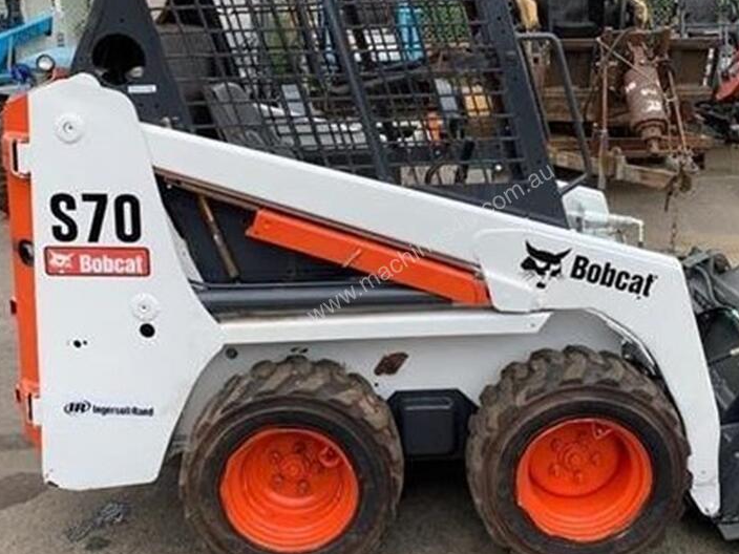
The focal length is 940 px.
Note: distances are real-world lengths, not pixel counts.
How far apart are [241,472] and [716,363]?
1.72 m

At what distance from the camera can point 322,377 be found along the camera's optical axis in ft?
9.10

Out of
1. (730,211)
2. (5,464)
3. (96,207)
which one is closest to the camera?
(96,207)

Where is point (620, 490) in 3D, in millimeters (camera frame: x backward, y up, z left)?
(-2905, -664, -781)

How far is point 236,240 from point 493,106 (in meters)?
0.88

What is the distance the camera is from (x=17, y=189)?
2.78 m

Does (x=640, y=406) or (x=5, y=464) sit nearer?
(x=640, y=406)

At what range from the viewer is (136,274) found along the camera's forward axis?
275cm

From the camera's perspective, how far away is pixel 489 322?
2.78 metres

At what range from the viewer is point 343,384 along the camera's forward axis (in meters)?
2.78

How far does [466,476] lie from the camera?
3.13 meters

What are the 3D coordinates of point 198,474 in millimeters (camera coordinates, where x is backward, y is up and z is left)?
(-2783, -571, 491)

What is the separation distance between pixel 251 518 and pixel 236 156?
1103mm

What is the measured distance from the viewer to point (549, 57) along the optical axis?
302 inches

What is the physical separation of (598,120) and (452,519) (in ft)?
17.6

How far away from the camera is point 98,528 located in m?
3.26

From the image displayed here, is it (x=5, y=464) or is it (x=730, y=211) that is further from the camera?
(x=730, y=211)

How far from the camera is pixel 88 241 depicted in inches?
108

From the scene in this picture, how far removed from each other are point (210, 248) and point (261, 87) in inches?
20.0

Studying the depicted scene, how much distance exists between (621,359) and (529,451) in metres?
0.40

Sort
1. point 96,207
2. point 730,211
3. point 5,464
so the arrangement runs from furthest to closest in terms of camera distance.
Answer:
point 730,211
point 5,464
point 96,207

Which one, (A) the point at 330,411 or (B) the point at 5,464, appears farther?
(B) the point at 5,464

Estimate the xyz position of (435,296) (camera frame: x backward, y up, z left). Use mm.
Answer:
(-2792, -58, -196)
